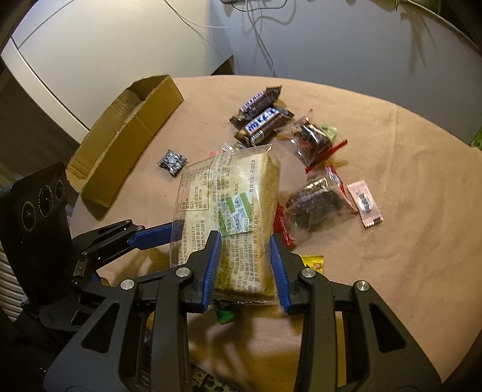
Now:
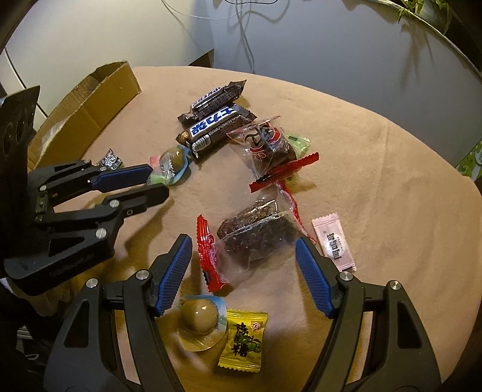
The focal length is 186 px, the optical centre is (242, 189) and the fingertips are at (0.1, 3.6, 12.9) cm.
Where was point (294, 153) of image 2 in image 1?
[330, 141]
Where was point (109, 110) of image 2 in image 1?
[159, 118]
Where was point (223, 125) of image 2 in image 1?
[271, 123]
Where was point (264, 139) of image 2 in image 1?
[309, 135]
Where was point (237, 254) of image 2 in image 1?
[301, 217]
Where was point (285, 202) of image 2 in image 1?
[332, 180]
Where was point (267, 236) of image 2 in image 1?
[321, 204]
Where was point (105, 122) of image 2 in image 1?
[156, 128]
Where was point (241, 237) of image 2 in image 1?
[303, 204]
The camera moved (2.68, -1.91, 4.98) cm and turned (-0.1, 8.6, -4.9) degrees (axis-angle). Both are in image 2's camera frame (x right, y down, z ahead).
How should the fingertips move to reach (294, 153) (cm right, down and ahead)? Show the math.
Match in image 1: (330, 141)
Lens distortion: too large to triangulate
Depth ~ 13.0 cm
Right of the camera ~ 3.8 cm
Down from the camera ~ -2.7 cm
From the fingertips = (right, down, depth) - fingertips = (3.8, -2.7, 13.0) - (0.1, 3.6, 12.9) = (3.7, -6.3, 0.1) cm
Is that point where the fingertips would close? no
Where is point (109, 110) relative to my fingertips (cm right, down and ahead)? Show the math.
Match in image 1: (159, 118)
Lens distortion: too large to triangulate
Depth ~ 21.0 cm
Right of the camera ~ -20.1 cm
Down from the camera ~ -12.0 cm
From the fingertips = (right, down, depth) - fingertips = (-20.1, -12.0, 21.0) - (0.1, 3.6, 12.9) = (-20.2, -15.6, 8.1) cm
Is that point where the fingertips would close? no
